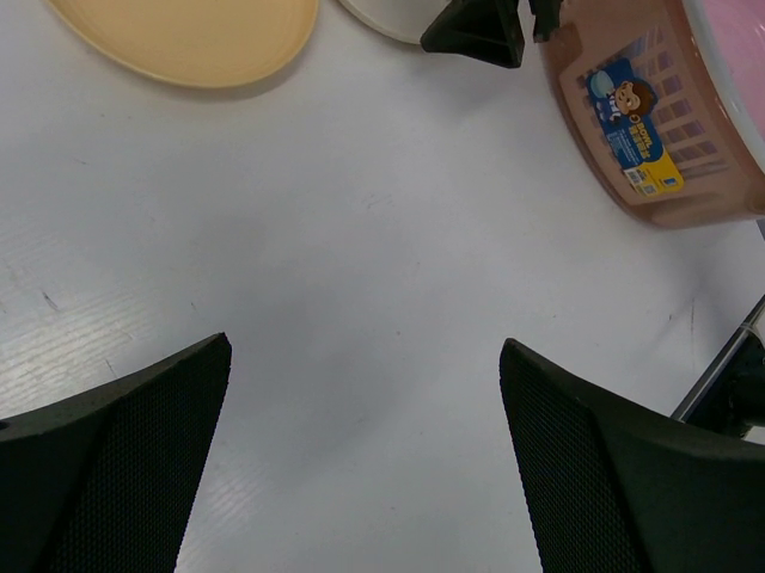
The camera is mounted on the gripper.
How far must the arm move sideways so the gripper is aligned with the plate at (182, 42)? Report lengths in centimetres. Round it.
Left by 14 centimeters.
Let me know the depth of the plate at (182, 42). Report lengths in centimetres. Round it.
Around 33 centimeters.
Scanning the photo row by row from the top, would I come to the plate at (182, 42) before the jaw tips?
Yes.
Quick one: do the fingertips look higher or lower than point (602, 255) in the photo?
Lower.
